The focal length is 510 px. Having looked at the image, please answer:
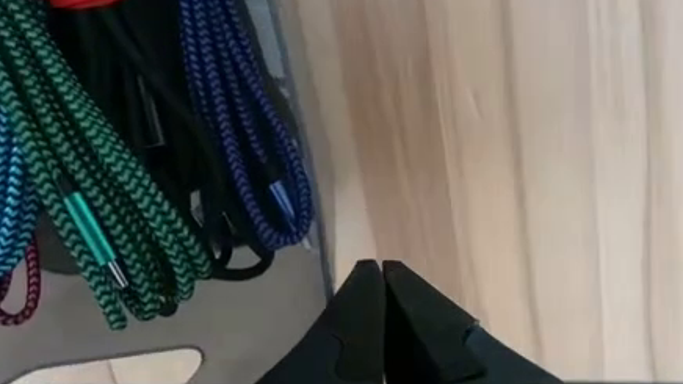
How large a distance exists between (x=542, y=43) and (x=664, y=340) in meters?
0.11

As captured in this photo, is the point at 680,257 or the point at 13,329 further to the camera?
the point at 13,329

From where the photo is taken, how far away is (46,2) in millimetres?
118

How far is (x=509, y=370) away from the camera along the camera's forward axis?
0.06m

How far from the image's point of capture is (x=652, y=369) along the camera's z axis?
18.2 centimetres

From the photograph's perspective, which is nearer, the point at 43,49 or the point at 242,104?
the point at 43,49

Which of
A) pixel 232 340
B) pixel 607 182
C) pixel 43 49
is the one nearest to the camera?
pixel 43 49

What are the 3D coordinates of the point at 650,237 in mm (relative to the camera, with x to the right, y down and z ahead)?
(102, 15, 168)

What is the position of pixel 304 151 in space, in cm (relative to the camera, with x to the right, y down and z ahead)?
(-1.2, -1.3, 16.9)

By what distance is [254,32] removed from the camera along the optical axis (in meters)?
0.16

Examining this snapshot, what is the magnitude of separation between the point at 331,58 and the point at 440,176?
0.05 metres

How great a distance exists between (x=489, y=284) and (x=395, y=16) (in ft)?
0.31

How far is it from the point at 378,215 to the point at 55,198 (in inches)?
3.84

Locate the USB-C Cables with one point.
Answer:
[72, 126]

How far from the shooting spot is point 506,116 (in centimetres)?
16.0

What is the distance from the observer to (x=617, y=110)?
0.16 metres

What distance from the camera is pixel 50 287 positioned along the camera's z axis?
7.56 inches

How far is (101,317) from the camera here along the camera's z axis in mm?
194
